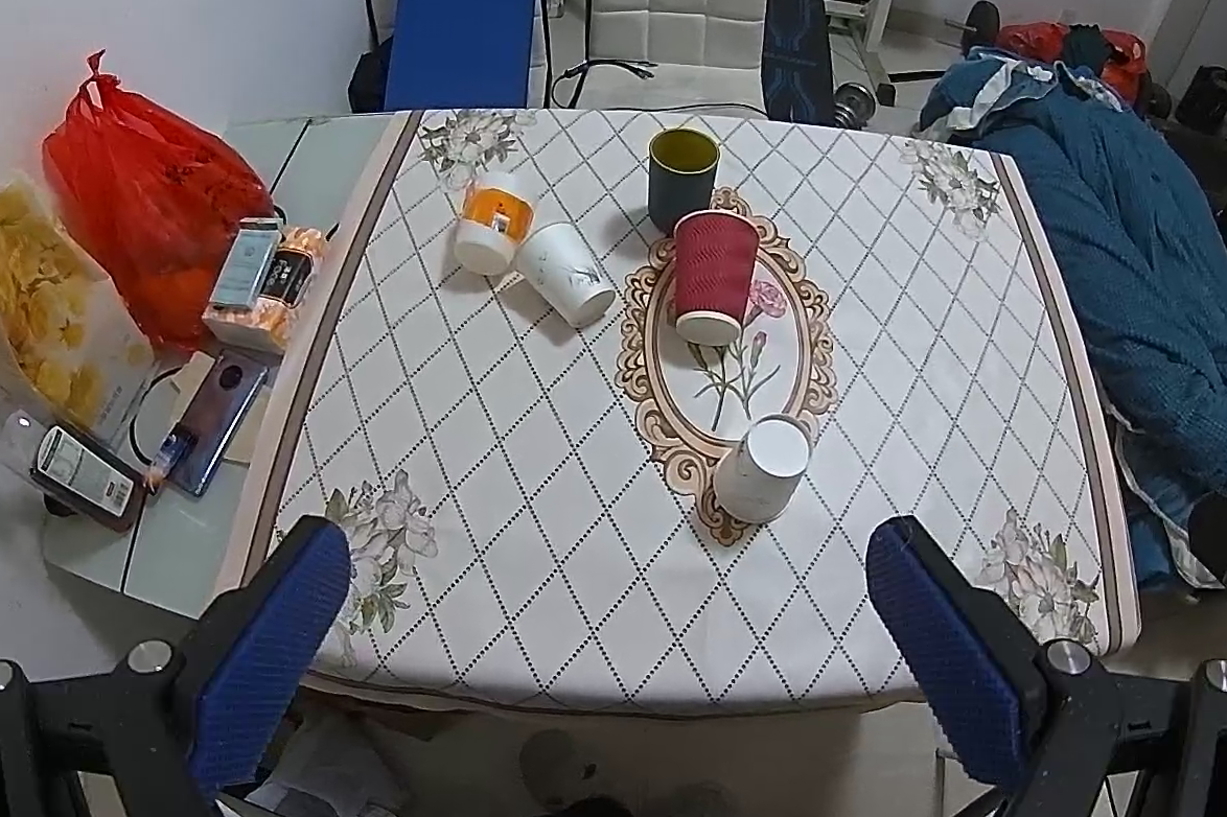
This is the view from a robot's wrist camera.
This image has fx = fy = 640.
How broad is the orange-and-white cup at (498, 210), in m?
0.075 m
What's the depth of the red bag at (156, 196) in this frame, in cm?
56.8 cm
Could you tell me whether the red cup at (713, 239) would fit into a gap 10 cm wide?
yes
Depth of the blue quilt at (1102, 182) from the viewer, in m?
1.339 m
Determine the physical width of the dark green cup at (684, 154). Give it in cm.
6.7 cm
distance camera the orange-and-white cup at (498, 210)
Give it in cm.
65.0 cm
